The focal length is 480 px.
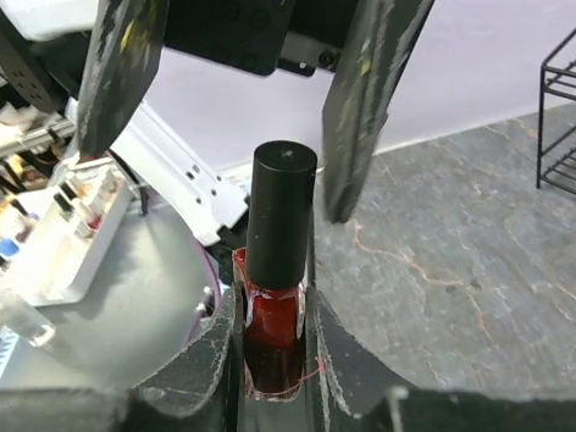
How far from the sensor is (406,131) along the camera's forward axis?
31.05 inches

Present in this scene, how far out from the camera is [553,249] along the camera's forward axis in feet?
1.732

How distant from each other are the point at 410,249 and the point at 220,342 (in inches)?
20.54

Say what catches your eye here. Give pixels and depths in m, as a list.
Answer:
- small red polish bottle [273,320]: 0.122 m
- black cap [283,208]: 0.109 m

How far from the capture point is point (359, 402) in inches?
2.84

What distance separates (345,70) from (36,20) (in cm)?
34.1

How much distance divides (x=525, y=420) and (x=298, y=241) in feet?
0.272

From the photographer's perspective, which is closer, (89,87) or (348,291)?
(89,87)

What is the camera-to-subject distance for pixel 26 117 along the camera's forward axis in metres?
1.291

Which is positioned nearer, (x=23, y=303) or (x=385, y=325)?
(x=385, y=325)

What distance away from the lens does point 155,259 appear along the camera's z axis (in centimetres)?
74.5

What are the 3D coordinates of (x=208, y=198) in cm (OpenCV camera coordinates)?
(-8.1, -1.8, 48.8)

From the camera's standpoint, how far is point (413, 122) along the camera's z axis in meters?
0.784

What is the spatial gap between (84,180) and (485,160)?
0.770m

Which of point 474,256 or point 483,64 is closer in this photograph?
point 474,256

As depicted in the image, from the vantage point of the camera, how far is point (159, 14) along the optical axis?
12.4cm

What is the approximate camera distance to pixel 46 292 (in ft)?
2.428

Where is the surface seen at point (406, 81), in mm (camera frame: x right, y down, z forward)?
(181, -205, 734)
